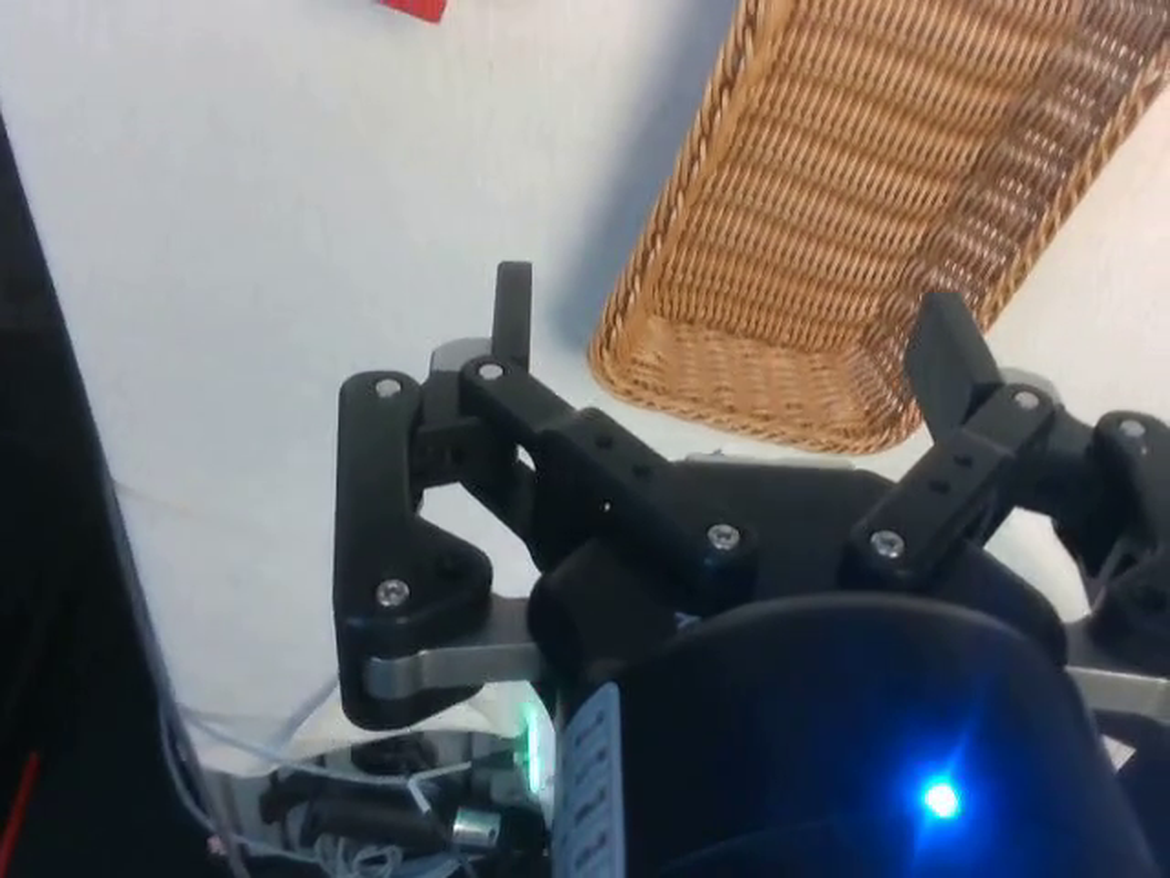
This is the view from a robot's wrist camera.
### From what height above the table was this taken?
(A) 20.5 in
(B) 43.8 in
A

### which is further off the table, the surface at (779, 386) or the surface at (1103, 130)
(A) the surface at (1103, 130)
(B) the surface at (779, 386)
A

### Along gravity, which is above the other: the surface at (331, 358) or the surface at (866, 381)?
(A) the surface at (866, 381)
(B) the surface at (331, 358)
A

